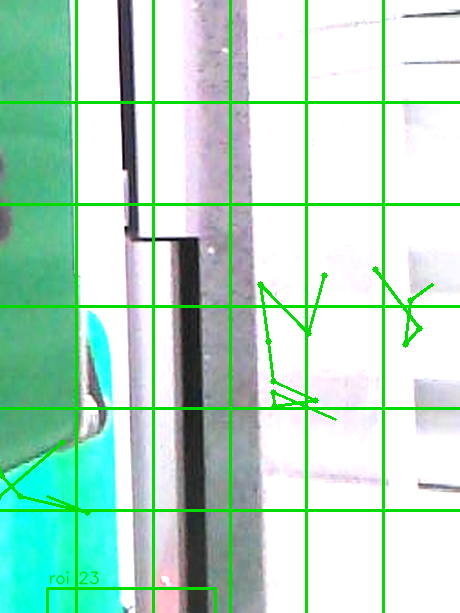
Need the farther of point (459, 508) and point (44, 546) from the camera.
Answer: point (459, 508)
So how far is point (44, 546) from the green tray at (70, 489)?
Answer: 0.033 meters
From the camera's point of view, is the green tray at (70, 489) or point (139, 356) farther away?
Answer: point (139, 356)
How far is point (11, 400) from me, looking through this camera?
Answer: 0.366 meters
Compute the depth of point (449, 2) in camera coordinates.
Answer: 1.086 meters
